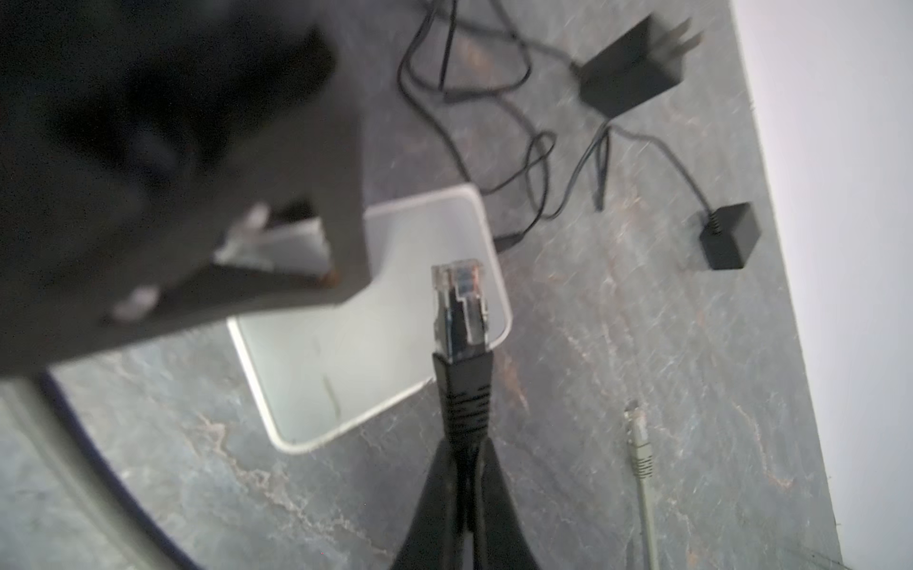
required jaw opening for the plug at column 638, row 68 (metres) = 0.039
